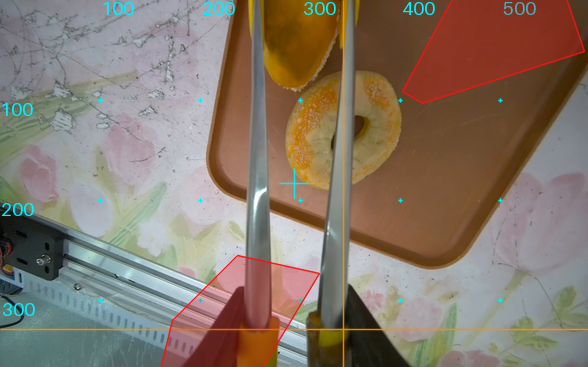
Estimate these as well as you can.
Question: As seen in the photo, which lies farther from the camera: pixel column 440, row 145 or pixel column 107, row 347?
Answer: pixel column 107, row 347

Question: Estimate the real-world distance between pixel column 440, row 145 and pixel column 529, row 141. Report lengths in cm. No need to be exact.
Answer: 7

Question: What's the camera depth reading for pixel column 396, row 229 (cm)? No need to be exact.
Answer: 21

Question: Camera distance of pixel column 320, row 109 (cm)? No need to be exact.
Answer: 16

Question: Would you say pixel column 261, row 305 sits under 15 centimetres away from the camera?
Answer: Yes.

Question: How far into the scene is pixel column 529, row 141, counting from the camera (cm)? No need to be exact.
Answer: 17

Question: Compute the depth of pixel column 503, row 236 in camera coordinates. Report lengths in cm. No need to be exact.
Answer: 21

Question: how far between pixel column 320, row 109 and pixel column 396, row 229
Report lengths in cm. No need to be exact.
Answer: 14

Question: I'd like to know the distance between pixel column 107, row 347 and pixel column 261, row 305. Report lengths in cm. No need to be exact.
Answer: 40

